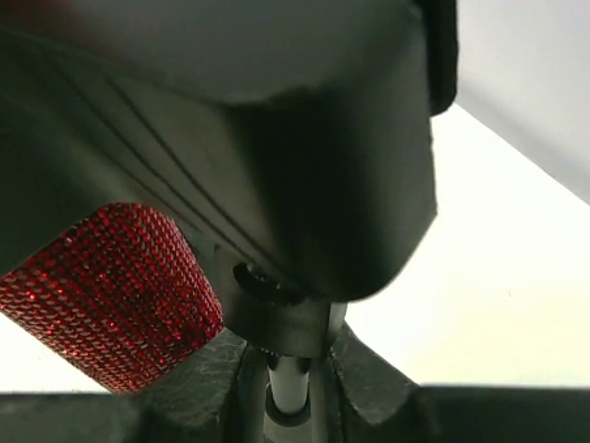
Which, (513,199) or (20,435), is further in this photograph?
(513,199)

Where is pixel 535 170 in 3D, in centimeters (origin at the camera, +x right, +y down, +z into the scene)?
(17.8, -3.7, 37.8)

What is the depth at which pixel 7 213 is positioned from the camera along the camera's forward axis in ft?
0.261

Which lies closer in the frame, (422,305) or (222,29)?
(222,29)

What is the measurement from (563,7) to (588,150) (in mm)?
108

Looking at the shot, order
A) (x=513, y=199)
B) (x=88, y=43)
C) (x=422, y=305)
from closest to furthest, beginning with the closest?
(x=88, y=43) < (x=422, y=305) < (x=513, y=199)

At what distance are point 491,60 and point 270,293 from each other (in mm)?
350

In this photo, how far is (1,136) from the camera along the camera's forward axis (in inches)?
2.79

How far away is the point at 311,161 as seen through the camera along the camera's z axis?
50mm

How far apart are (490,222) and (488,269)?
0.035 meters

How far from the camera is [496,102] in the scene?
1.324ft

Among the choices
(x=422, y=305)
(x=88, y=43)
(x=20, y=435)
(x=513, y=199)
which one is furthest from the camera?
(x=513, y=199)

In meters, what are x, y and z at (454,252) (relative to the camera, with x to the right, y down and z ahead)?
(0.111, 0.022, 0.356)

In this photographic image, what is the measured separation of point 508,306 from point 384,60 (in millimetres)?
328

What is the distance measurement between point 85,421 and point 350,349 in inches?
2.86

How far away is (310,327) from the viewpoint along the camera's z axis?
0.095 meters

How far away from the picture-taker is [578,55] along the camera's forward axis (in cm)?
32.1

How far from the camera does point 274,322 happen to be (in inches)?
3.68

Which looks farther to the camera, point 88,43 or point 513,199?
point 513,199

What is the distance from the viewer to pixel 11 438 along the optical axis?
0.104ft

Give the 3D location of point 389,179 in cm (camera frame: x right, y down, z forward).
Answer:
(1.0, -0.4, 5.5)

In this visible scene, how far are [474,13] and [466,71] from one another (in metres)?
0.052

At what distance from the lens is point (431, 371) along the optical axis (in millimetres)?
325
